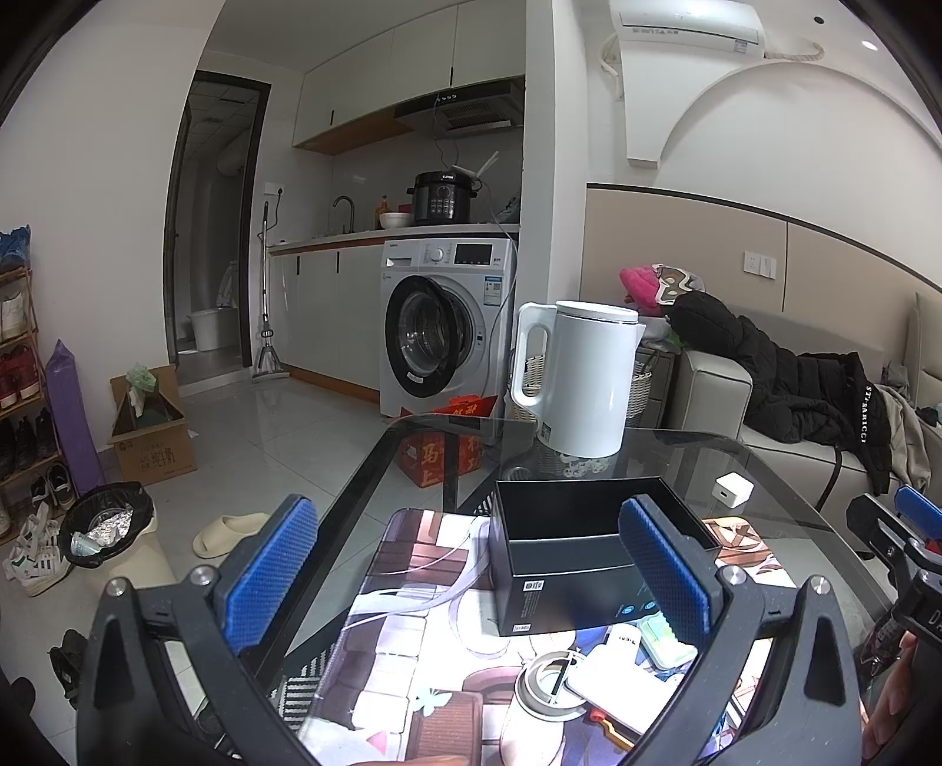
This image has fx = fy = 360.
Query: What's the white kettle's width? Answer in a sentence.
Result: From the image, the width of the white kettle is estimated at 0.181 m.
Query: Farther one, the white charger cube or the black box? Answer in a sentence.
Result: Given the white charger cube and the black box, the farther one from the lens is the white charger cube.
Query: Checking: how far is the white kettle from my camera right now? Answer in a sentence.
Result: The image puts the white kettle at a depth of 0.506 m.
